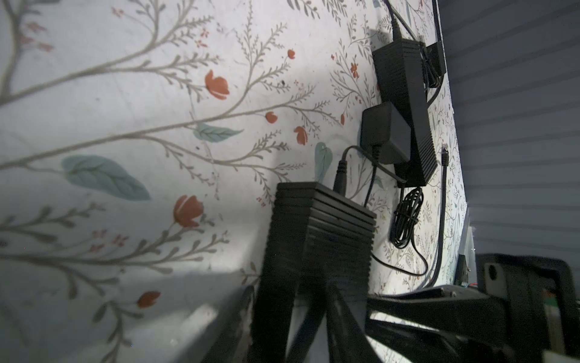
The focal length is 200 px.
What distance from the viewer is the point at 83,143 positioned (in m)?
0.062

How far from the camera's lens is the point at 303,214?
0.095 meters

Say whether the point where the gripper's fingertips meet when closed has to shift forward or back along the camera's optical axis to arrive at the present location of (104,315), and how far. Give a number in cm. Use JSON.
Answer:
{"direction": "back", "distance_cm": 3.1}

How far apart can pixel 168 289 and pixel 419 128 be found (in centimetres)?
24.9

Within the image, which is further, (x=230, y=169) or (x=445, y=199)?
(x=445, y=199)

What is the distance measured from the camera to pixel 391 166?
22.6cm

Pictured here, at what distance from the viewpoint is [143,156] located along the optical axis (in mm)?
72

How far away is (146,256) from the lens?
0.234 feet

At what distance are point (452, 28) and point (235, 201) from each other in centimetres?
67.4

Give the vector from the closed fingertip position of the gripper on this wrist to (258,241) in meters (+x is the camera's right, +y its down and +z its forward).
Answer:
(-0.015, -0.023, 0.009)

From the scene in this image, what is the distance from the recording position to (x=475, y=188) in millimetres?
585

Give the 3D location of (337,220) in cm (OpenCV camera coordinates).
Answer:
(2.5, 1.9, 10.6)

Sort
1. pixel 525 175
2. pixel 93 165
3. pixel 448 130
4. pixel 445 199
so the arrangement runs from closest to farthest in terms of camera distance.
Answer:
pixel 93 165 → pixel 445 199 → pixel 448 130 → pixel 525 175

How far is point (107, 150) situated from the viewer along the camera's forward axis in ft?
0.216

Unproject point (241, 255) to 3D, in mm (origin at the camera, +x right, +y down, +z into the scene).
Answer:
(-23, 33, 97)

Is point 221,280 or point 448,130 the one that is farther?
point 448,130

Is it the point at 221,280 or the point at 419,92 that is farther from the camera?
the point at 419,92

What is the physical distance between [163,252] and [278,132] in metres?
0.077

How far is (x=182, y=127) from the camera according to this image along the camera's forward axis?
82 millimetres

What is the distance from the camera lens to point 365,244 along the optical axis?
4.89 inches

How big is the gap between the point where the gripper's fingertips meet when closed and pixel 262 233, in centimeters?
3.1

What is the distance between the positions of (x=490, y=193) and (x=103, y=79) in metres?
0.800

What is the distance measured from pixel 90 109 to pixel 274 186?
0.077 meters

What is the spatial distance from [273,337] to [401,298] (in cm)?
11.5

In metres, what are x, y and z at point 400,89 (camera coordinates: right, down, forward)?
(0.110, -0.086, 0.202)

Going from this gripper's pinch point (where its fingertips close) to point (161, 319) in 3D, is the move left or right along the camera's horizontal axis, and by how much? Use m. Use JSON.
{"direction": "left", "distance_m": 0.046}

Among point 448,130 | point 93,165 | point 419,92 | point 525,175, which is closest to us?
point 93,165
